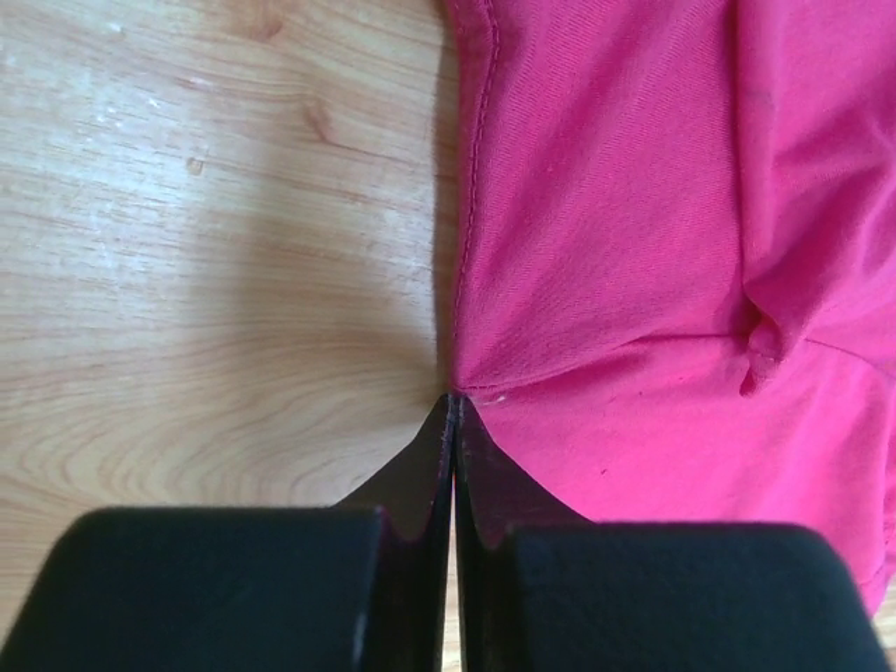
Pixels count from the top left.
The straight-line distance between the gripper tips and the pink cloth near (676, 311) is 3 inches.
